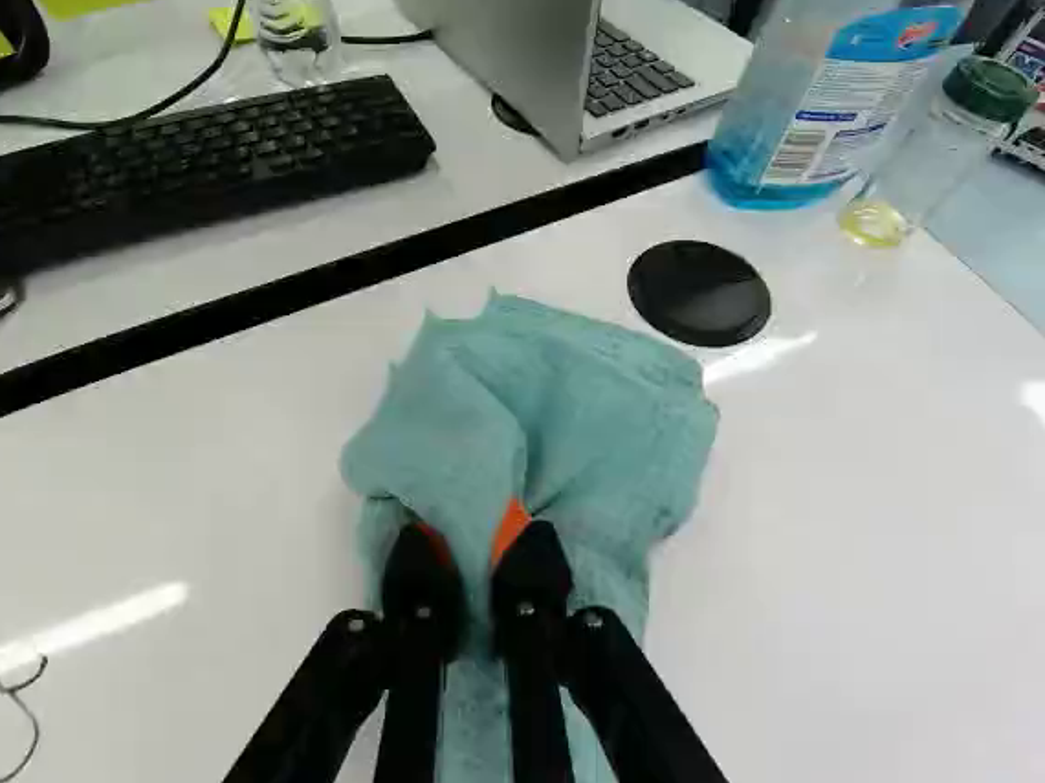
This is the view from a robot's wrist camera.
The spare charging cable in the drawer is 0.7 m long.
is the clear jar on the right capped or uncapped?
It's capped, with a dark green lid on top.

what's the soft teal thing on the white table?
a cloth

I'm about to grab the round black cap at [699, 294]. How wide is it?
Probably around 9.1cm.

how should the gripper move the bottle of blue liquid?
Grip it firmly around the body and keep it upright so nothing spills.

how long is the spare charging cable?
The spare charging cable is 0.7 m long.

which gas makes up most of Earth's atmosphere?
nitrogen

